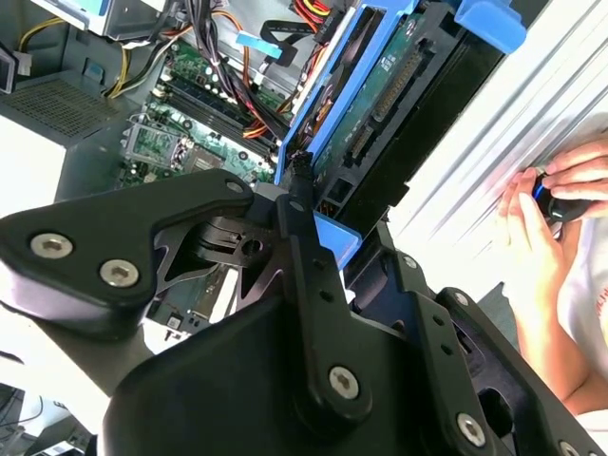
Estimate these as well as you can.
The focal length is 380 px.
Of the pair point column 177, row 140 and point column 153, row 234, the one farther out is point column 177, row 140.
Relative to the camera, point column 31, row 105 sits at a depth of 34.3 centimeters.
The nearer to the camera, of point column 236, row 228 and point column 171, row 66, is point column 236, row 228.
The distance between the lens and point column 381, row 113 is 11.7 centimeters.
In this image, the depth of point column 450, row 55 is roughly 10.5 centimeters.
